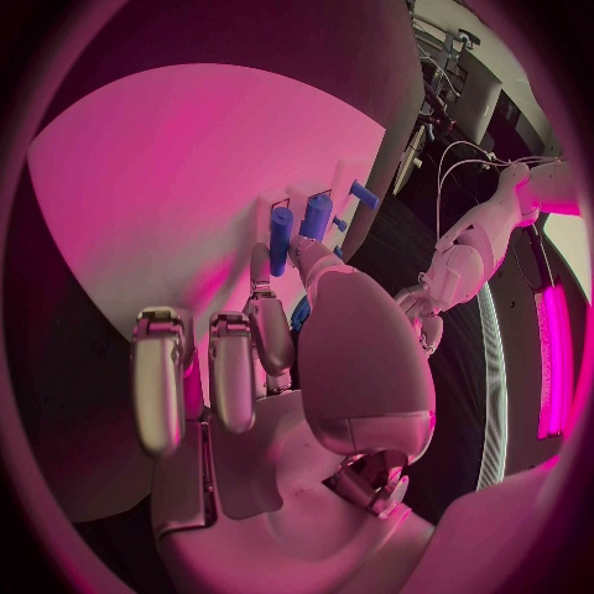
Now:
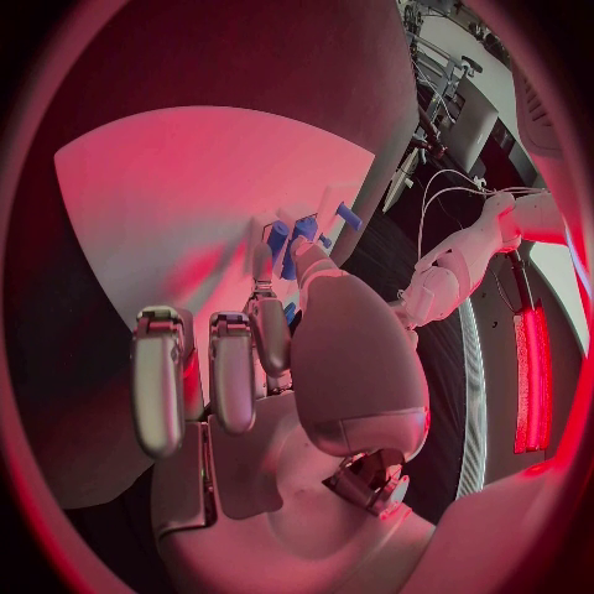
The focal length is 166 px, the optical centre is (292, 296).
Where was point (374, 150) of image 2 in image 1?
[384, 123]
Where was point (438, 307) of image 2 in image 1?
[464, 288]
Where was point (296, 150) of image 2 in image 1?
[303, 118]
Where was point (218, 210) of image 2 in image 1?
[218, 189]
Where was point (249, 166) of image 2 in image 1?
[251, 135]
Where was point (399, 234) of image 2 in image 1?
[411, 216]
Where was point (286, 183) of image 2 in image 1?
[295, 156]
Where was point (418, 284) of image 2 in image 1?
[441, 264]
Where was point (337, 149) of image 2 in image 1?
[347, 119]
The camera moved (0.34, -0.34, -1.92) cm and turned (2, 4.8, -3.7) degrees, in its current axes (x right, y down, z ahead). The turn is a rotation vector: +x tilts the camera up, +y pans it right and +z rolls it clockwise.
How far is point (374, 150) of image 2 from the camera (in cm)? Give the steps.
Match in image 1: (384, 123)
Lens distortion: too large to triangulate
Estimated depth: about 24.3 cm
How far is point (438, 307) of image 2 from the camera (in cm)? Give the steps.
Match in image 1: (464, 288)
Lens distortion: too large to triangulate
Estimated depth: about 22.3 cm
